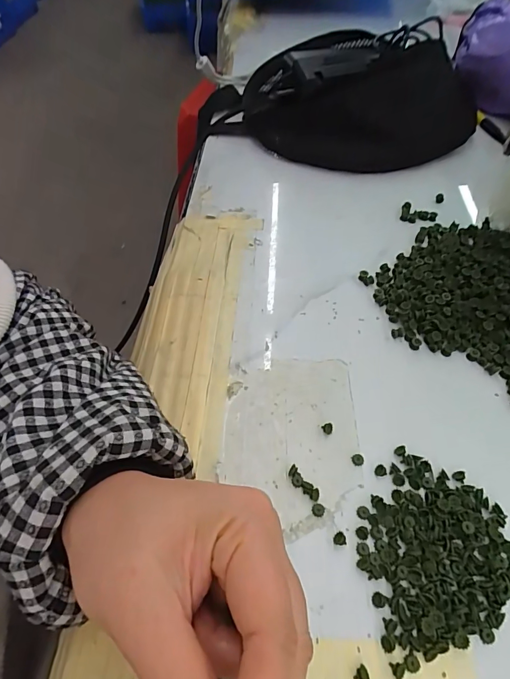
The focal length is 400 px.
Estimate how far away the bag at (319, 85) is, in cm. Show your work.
Edges: (197, 137), (473, 101)
Physical size ≈ 29.2 cm
Size in the image = √((473 − 197)² + (137 − 101)²) = 278 px
Depth = focal length × physical size ÷ size in the image = 400 × 29.2 ÷ 278 = 42.0 cm
